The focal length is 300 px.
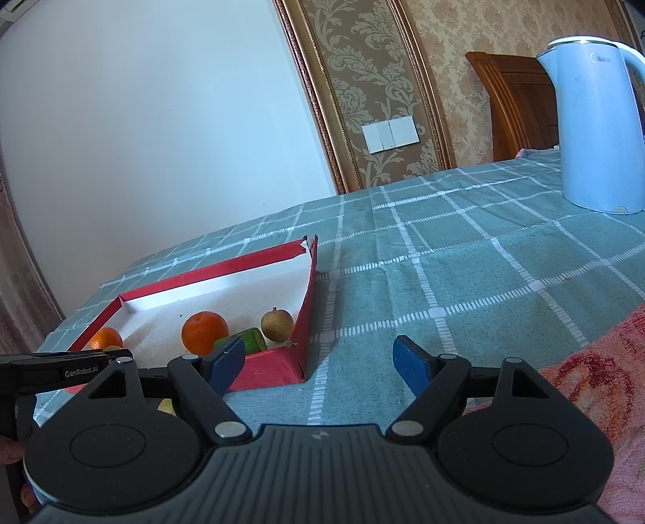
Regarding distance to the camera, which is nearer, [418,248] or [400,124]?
[418,248]

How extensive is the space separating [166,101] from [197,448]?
102.5 centimetres

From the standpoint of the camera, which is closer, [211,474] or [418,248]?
[211,474]

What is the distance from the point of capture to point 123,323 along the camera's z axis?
1.223 ft

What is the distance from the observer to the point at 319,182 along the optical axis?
3.096ft

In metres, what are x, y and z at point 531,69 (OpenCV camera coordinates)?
(0.859, -0.810, 0.787)

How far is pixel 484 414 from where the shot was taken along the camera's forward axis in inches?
2.21

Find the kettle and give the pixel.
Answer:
(597,125)

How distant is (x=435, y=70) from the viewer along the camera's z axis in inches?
32.37

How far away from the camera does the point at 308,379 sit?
7.77 inches

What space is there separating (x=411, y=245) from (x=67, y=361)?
0.35 metres

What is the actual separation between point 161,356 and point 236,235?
39.2 cm

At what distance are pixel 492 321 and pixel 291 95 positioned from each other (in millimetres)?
891

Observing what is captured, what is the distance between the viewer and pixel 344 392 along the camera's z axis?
6.93 inches

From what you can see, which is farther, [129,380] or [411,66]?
[411,66]

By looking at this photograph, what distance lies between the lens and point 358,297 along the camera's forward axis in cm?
27.2

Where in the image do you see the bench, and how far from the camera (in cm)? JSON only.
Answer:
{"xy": [464, 258], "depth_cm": 27.3}

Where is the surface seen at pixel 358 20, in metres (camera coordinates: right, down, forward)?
(0.122, -0.763, 0.688)

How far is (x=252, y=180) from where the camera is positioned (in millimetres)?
906
